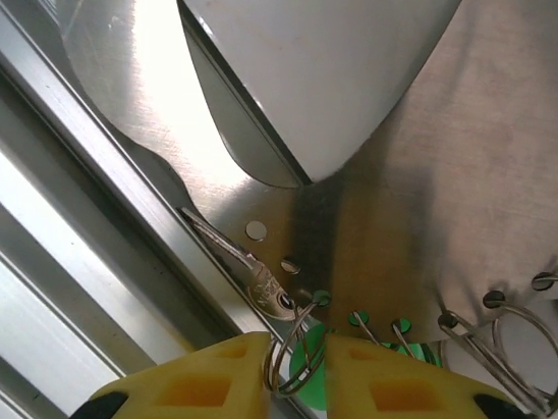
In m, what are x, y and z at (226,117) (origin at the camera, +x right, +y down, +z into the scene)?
(-0.009, -0.017, 0.073)

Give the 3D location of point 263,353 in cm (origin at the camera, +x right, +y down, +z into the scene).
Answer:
(-0.3, 2.9, 8.0)

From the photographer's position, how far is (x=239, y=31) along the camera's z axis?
0.223ft

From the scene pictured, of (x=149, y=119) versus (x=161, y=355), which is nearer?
(x=149, y=119)

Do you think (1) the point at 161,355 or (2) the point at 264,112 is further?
(1) the point at 161,355

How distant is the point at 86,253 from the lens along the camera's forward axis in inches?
3.42

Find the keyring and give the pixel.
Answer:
(496, 368)

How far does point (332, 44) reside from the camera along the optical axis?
2.67 inches

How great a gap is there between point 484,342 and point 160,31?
0.275 ft

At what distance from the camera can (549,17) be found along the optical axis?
0.064 metres

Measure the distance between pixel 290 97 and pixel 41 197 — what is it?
5.5 cm

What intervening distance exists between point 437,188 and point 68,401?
0.100 metres

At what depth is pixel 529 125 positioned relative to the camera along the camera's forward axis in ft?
0.229

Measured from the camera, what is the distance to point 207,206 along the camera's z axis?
0.078 meters

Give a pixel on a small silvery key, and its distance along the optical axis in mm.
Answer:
(260, 285), 85 mm

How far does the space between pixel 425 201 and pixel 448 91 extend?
0.066 ft

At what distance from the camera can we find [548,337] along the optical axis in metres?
0.075

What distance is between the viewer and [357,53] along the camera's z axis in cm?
6.8
